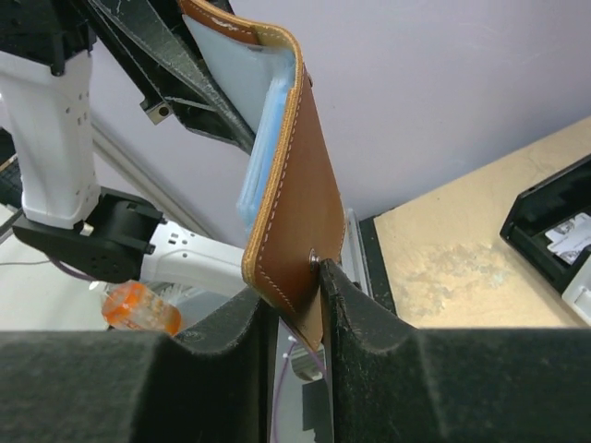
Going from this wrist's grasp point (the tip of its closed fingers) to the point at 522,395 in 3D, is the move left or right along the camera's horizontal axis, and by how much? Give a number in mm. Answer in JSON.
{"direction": "right", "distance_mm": 20}

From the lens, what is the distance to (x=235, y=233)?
0.800 meters

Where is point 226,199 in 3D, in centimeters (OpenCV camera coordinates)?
(-15.3, -5.4, 74.2)

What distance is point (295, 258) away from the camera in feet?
0.389

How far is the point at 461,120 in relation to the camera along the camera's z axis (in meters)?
0.632

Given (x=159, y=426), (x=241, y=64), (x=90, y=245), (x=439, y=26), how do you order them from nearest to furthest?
1. (x=159, y=426)
2. (x=241, y=64)
3. (x=90, y=245)
4. (x=439, y=26)

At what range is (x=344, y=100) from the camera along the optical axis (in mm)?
613

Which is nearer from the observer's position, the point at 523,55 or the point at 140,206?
the point at 140,206

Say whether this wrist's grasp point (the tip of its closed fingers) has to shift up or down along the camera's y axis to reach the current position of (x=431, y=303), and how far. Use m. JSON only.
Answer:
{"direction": "down", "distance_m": 0.096}

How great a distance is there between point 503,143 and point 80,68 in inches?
25.94

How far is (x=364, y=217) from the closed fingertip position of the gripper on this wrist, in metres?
0.633

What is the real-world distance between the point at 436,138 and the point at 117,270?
0.556 meters

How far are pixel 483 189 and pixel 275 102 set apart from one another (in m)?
0.577

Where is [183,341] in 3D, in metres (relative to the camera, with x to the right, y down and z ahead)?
(-0.023, 0.022, 0.069)

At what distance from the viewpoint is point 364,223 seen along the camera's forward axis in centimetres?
73.4

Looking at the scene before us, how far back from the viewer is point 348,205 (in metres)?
0.750

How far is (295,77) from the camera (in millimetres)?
128

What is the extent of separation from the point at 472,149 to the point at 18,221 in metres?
0.689

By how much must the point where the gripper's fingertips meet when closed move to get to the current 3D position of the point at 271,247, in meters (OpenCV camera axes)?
(-0.007, -0.010, -0.049)

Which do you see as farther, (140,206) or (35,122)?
(140,206)

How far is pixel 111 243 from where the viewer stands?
0.388 m

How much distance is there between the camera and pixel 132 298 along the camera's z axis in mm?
752

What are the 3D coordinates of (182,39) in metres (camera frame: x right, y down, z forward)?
(-0.058, -0.091, 0.175)

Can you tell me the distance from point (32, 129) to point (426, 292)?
512mm

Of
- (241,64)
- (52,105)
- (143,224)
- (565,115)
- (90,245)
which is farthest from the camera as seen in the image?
(565,115)

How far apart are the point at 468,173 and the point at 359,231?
23.6cm

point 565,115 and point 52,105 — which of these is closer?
point 52,105
